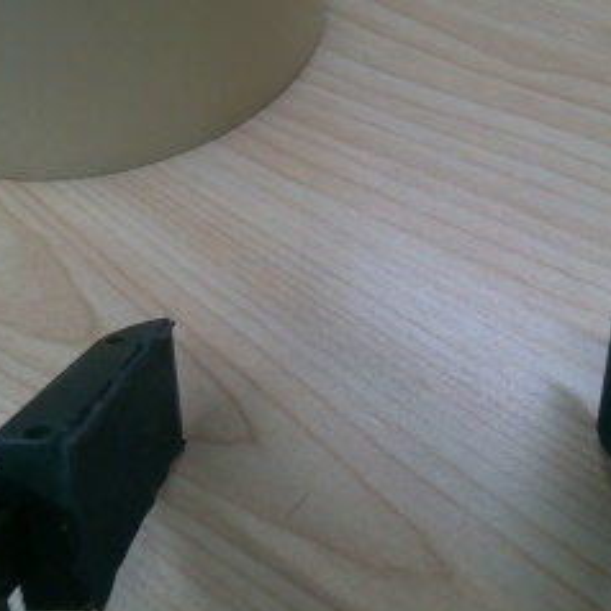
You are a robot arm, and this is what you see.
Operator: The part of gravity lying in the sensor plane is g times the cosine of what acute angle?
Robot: Around 60 deg
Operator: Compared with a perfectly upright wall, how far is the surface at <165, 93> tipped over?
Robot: Around 0 deg
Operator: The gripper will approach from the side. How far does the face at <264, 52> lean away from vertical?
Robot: Around 2 deg
